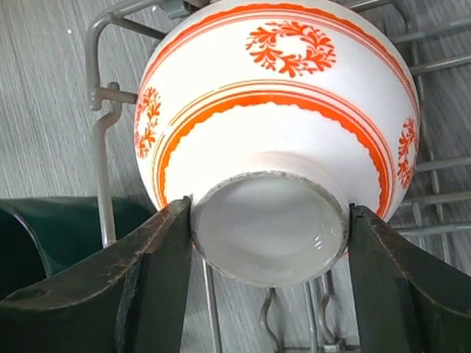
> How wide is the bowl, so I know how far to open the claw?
8.4 cm
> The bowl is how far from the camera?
13.4 cm
